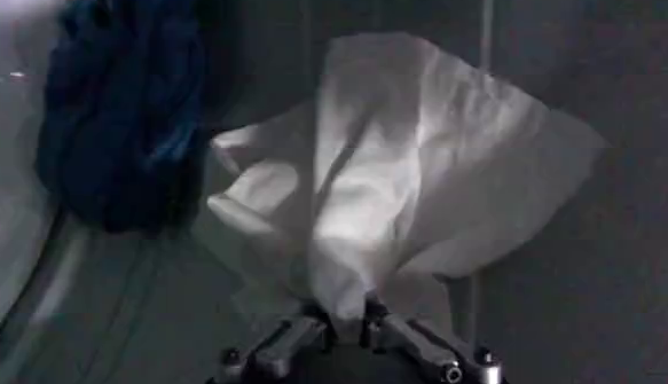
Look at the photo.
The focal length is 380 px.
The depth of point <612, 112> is 0.272 metres.
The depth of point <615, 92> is 0.275 metres.
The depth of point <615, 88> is 0.276 metres.
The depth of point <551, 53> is 0.302 metres.
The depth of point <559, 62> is 0.297 metres.
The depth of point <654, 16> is 0.279 metres.
